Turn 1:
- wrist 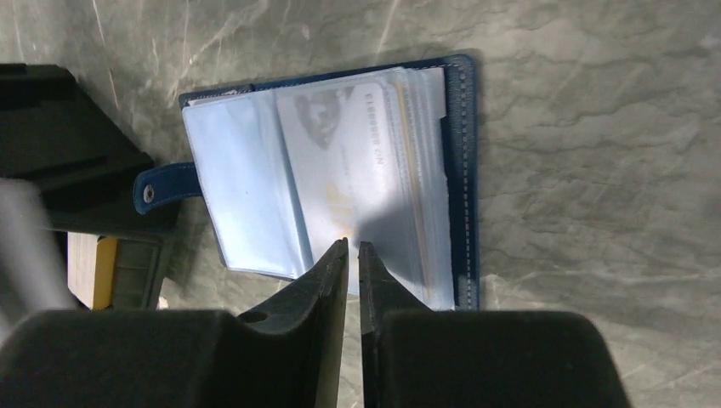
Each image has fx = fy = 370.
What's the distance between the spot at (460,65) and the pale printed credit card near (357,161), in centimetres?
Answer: About 4.9 cm.
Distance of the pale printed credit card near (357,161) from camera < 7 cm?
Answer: No.
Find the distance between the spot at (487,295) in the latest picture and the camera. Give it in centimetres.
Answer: About 14.9 cm.
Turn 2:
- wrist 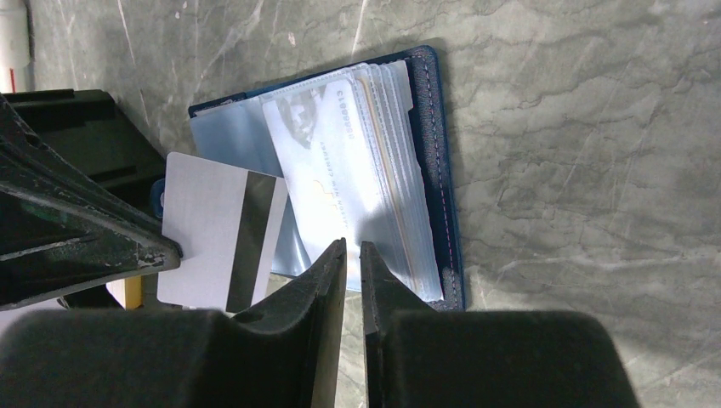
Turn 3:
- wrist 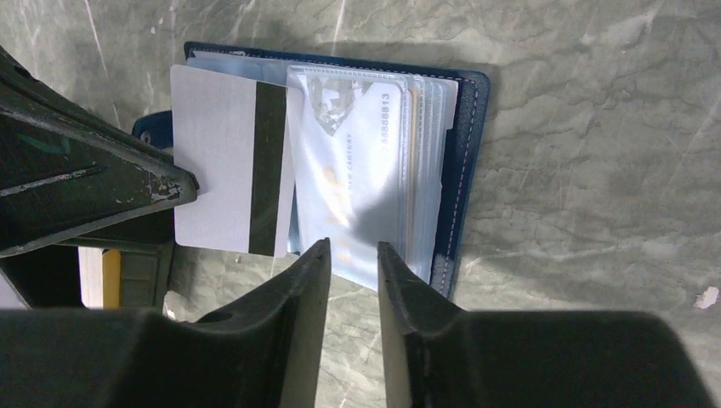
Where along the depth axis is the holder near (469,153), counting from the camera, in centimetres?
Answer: About 13.4 cm.
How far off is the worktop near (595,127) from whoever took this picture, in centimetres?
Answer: About 11.3 cm.
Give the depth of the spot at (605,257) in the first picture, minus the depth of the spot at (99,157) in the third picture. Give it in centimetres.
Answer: -2.9 cm.
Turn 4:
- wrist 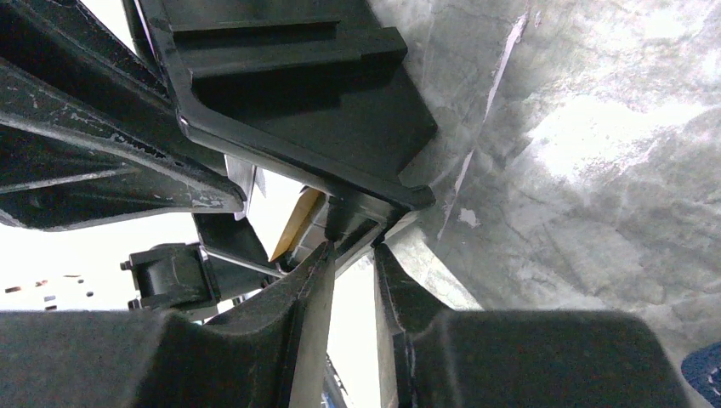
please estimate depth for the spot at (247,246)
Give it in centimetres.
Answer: About 19.0 cm.
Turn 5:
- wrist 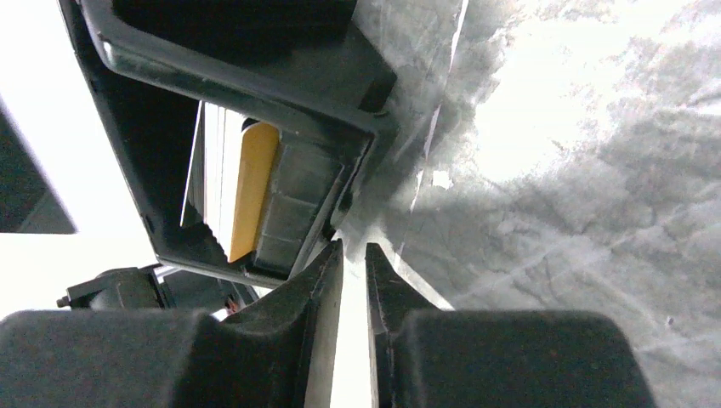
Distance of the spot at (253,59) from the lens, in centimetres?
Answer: About 9.9 cm.
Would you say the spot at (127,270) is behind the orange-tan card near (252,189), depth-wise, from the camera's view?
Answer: Yes.
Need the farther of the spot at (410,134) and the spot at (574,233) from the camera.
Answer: The spot at (410,134).
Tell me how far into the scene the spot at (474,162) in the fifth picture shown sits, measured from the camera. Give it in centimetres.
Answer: About 10.9 cm.
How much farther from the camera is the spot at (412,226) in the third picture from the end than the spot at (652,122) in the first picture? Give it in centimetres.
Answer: 4.3 cm.
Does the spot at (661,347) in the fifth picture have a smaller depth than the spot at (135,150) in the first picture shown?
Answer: Yes.
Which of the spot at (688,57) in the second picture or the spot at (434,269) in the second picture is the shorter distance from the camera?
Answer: The spot at (688,57) in the second picture.
